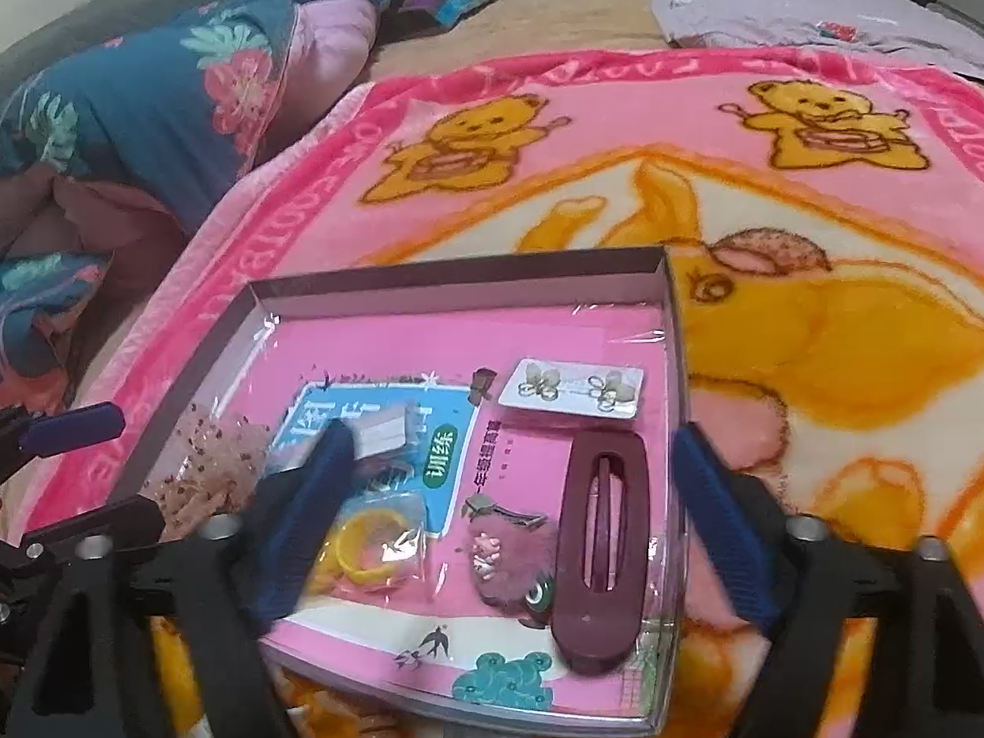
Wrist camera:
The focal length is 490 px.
**If your eyes travel up the frame, which of the fluffy pink clip at [498, 555] or the earring card at [571, 388] is the final one they meet?**
the earring card

**Suppose someone stood far beyond both objects, looking straight back toward the camera. Which would be nearer to them, the earring card at [571, 388] or the maroon hair clip at [601, 559]?**
the earring card

**If they were exactly equal in size, which would fill less of the frame: the earring card at [571, 388] or the maroon hair clip at [601, 559]?**
the earring card

